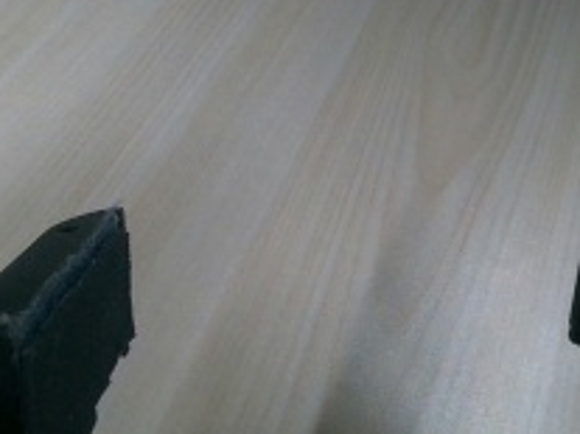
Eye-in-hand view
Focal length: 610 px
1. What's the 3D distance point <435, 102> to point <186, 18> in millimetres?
80 mm
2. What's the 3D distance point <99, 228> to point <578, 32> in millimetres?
189 mm
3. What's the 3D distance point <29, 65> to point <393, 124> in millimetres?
103 mm
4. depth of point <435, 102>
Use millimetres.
182 mm
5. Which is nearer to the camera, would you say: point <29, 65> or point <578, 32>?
Point <29, 65>
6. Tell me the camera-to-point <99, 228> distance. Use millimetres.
87 mm
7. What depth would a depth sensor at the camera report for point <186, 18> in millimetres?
184 mm
